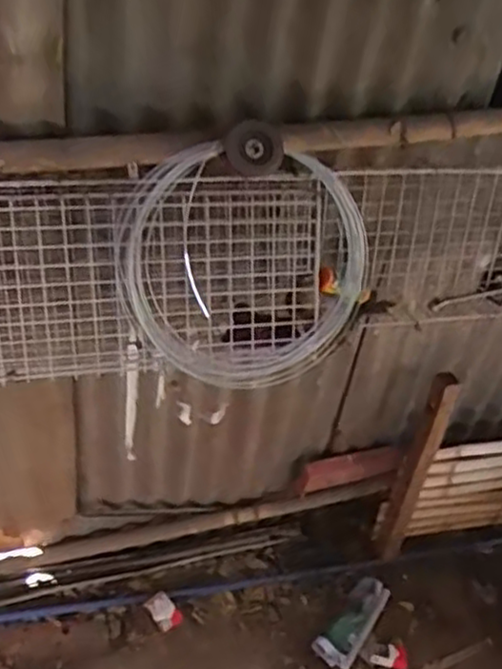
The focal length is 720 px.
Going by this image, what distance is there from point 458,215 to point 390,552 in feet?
3.481

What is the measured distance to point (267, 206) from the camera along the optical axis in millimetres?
1243

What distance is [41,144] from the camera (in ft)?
3.665

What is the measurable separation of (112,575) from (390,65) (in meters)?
1.424

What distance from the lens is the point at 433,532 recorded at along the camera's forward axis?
2.092m

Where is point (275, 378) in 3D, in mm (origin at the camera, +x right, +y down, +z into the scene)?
(46, 81, 1323)

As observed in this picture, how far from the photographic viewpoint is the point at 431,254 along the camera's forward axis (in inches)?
57.28

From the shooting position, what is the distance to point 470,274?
4.929ft

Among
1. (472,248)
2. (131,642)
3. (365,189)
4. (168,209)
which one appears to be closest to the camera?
(168,209)

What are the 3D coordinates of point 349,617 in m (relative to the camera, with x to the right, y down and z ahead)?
(0.259, 0.746, 1.884)

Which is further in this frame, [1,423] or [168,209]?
[1,423]

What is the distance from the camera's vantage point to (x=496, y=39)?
1.223 m

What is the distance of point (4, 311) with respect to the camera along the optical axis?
1.196 m

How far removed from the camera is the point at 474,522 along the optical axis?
211.8 centimetres

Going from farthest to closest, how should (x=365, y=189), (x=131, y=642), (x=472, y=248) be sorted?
(x=131, y=642) → (x=472, y=248) → (x=365, y=189)

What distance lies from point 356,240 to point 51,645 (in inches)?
49.41

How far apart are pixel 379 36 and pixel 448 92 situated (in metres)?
0.176

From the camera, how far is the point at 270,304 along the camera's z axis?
4.144ft

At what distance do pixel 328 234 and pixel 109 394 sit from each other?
0.618 meters

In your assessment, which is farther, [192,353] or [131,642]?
[131,642]

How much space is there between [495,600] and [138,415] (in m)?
1.158

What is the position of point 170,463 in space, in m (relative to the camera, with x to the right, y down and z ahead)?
(-0.202, 0.325, 1.804)

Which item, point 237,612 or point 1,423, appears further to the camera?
point 237,612
